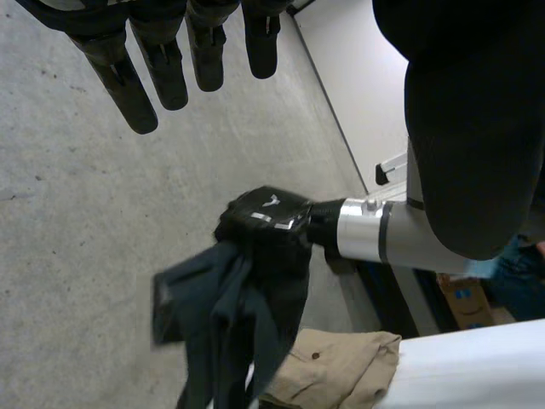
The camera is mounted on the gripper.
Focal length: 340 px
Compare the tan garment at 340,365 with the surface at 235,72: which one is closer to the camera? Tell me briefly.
Going with the tan garment at 340,365.

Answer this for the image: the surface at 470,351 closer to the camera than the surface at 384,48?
yep

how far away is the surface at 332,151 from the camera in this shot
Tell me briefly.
About 235.7 cm.

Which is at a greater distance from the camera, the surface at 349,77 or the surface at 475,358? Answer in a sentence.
That would be the surface at 349,77.

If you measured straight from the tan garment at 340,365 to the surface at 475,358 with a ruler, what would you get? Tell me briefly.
Roughly 21.7 cm in a straight line.

